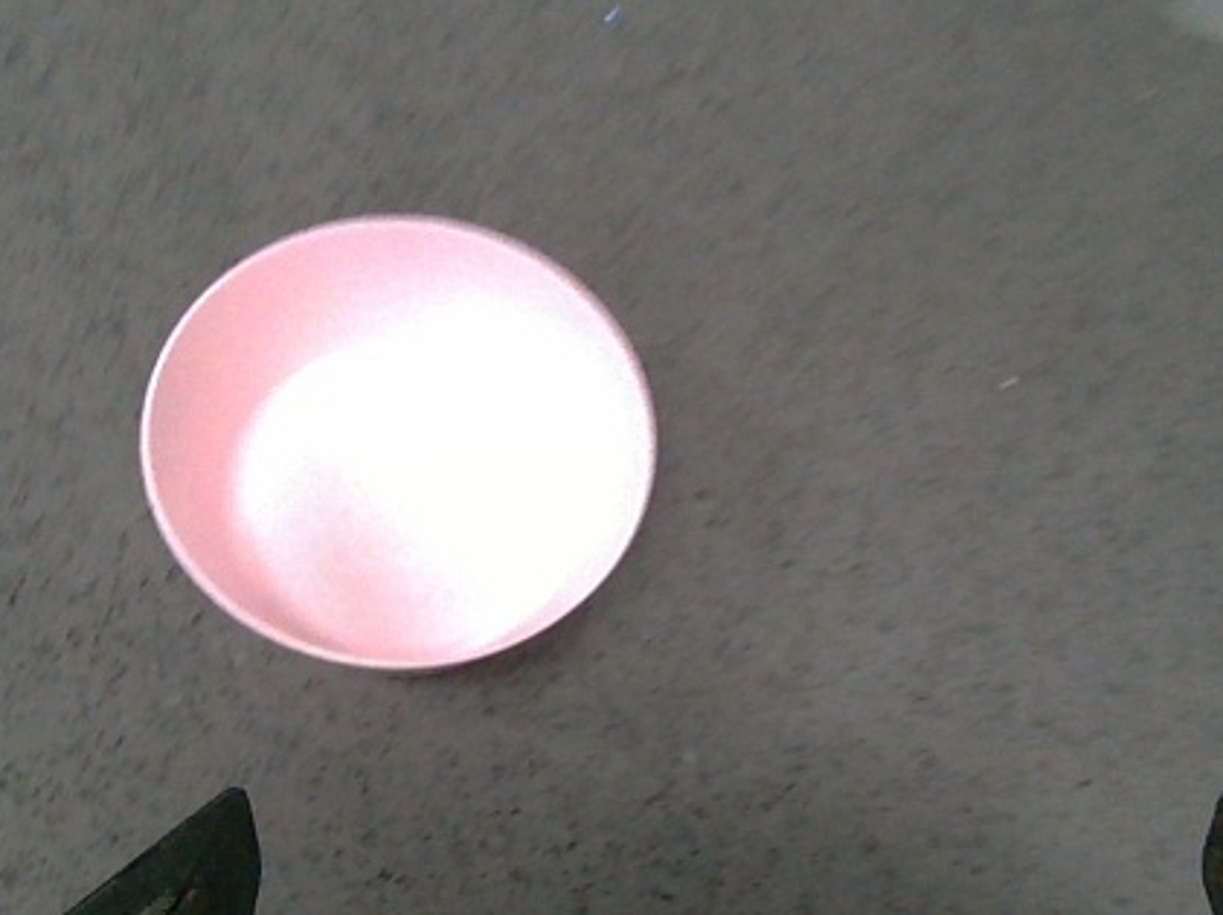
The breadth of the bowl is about 12.1 cm.
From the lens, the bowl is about 32.5 cm away.
